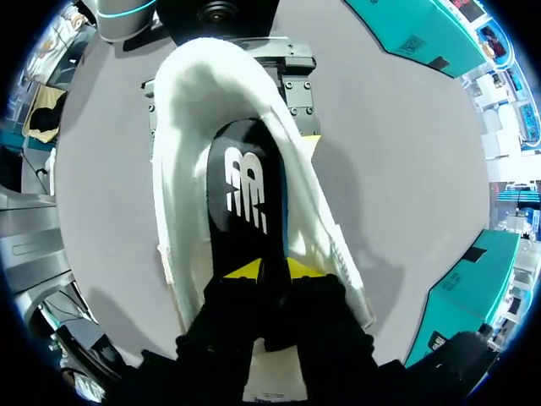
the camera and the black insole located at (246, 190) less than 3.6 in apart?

no

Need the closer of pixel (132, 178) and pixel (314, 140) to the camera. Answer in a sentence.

When pixel (132, 178) and pixel (314, 140) are compared by distance to the camera, the closer is pixel (314, 140).

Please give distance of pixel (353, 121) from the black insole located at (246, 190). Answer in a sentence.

Between pixel (353, 121) and the black insole located at (246, 190), the distance is 5.5 in.

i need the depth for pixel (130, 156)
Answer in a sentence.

The range from the camera to pixel (130, 156) is 6.0 in.

